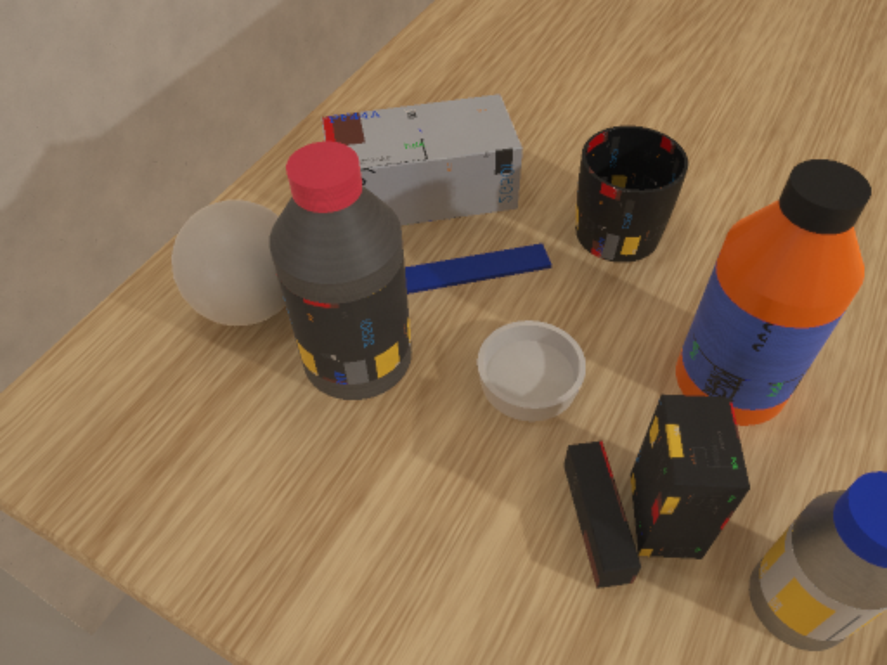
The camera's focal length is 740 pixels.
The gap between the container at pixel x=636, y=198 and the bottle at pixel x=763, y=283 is 61 mm.
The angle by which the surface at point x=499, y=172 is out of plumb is 0°.
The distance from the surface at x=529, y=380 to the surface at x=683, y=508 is 117 mm.
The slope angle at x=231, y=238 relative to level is 23°.
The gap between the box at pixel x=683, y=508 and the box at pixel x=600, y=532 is 6 mm.
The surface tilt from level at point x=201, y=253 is 38°.
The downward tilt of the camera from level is 52°.
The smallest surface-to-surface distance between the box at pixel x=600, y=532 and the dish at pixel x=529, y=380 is 25 mm.
